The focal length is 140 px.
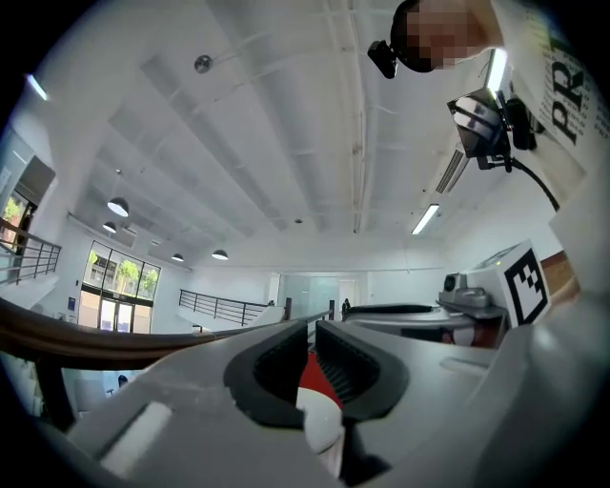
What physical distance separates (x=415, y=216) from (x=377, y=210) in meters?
1.277

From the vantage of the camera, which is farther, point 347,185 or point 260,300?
point 260,300

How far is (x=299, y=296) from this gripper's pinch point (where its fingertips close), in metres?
6.298

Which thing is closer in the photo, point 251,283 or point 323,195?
point 323,195

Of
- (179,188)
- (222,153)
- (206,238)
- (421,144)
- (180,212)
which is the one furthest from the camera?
(206,238)

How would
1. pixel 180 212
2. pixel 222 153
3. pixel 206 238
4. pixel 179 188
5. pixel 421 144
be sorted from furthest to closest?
pixel 206 238
pixel 180 212
pixel 179 188
pixel 222 153
pixel 421 144

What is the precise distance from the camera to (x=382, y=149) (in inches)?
76.47

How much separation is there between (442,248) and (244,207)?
625.5cm

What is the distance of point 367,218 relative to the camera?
12.825 ft

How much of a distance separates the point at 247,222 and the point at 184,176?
245.9cm

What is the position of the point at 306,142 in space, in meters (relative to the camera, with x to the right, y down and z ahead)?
(-0.034, -1.783, 2.128)

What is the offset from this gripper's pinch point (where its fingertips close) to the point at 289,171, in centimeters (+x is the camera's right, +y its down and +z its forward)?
(-37.9, -153.1, 247.3)

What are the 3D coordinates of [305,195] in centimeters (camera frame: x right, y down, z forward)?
(-6.9, -120.5, 325.8)

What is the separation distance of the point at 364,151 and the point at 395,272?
11.176 ft

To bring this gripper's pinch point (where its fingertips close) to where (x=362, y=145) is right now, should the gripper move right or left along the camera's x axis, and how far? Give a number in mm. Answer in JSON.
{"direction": "right", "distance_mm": 810}

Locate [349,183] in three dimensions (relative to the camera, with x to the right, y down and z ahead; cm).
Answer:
(87.2, -136.0, 285.7)

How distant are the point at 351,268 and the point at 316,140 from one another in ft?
11.307

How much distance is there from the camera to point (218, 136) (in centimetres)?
202.6

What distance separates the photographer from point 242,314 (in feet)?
15.155

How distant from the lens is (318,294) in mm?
5876

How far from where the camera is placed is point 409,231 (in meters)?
4.024

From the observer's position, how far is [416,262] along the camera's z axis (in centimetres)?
369.7

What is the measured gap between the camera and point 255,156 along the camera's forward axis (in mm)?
2499

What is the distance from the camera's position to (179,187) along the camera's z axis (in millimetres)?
2862

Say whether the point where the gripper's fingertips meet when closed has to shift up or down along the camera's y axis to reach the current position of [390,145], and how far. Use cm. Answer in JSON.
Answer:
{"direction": "up", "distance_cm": 169.4}

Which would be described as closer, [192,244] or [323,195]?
[323,195]

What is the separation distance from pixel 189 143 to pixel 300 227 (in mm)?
3860
